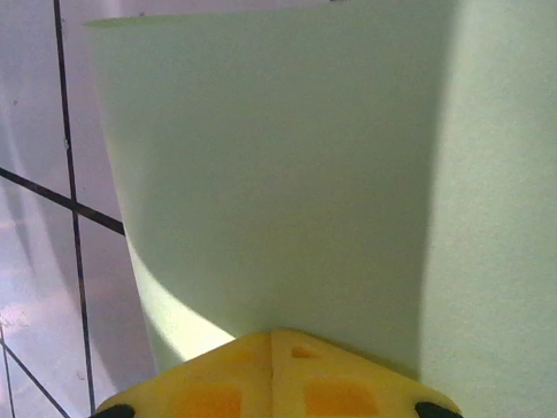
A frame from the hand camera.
Let me know the depth of the surface at <30, 316>. Report lengths in centimeters. 20 cm
Let me know the depth of the surface at <146, 304>. Report lengths in centimeters. 12 cm
Let me know the depth of the surface at <400, 46>. Report lengths in centimeters. 7 cm
Let me know the depth of the surface at <95, 284>. Report lengths in centimeters. 15 cm
Let me know the depth of the surface at <488, 324>. Report lengths in centimeters. 7 cm
Let me know the depth of the surface at <332, 382>. Report lengths in centimeters. 7 cm
Find the depth of the surface at <443, 285>. Report lengths in centimeters. 7 cm
